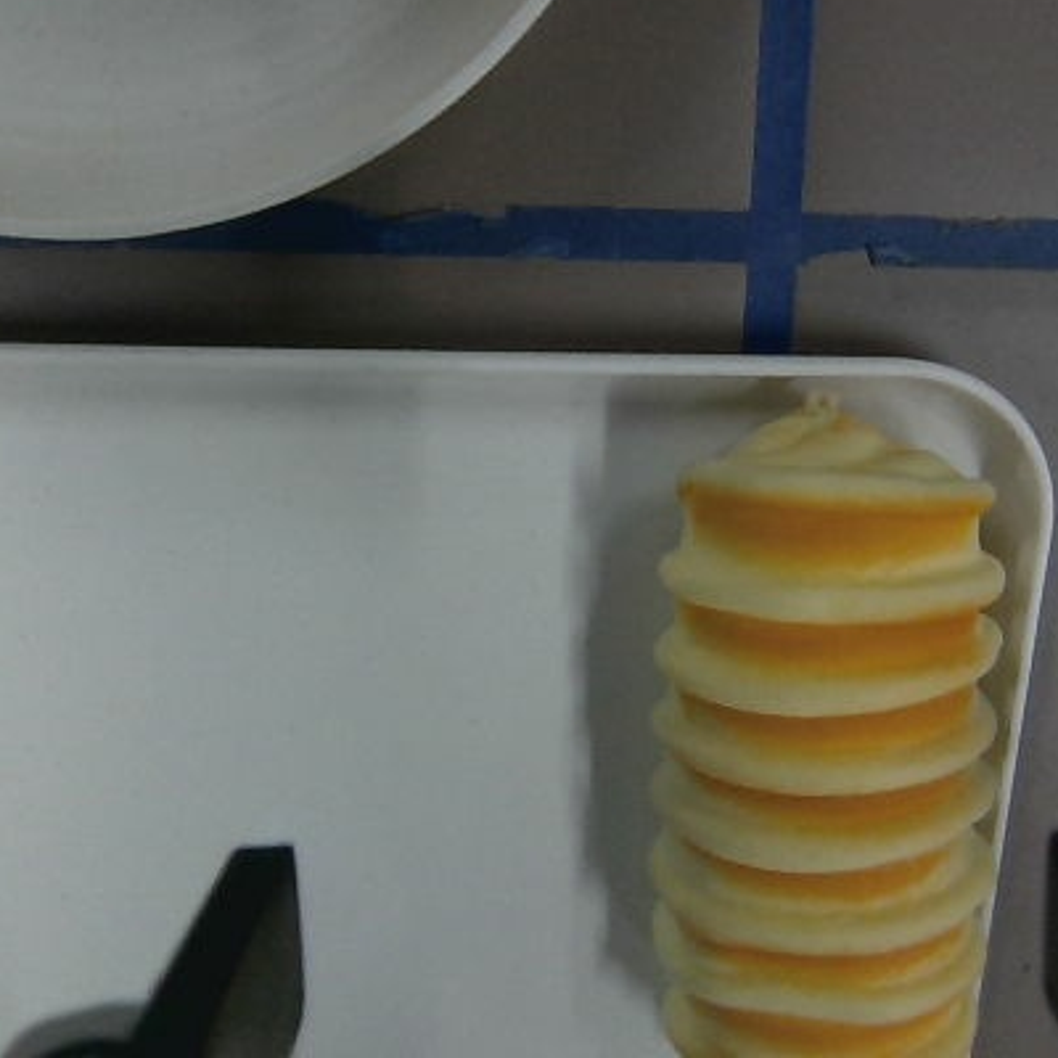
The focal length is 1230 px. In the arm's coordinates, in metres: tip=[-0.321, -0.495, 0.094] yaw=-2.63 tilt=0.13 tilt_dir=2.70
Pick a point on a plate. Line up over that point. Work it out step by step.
Plate: pixel (25, 11)
Where the gripper would land: (597, 605)
Gap right in the picture: about -0.099 m
Gap up in the picture: about 0.116 m
Picture right, in the arm's axes = (cos(yaw), sin(yaw)) = (cos(-2.63), sin(-2.63)) = (-0.872, -0.490)
Picture up, in the arm's axes = (-sin(yaw), cos(yaw)) = (0.490, -0.872)
Move = gap right * picture right + gap up * picture up = -0.099 * (-0.872, -0.490) + 0.116 * (0.490, -0.872) = (0.143, -0.053) m
Goal = tip + move = (-0.321, -0.495) + (0.143, -0.053) = (-0.178, -0.548) m
Length of the move = sqrt(0.143^2 + (-0.053)^2) = 0.153 m
Already lined up (within 0.02 m)? 0.153 >= 0.02, so no
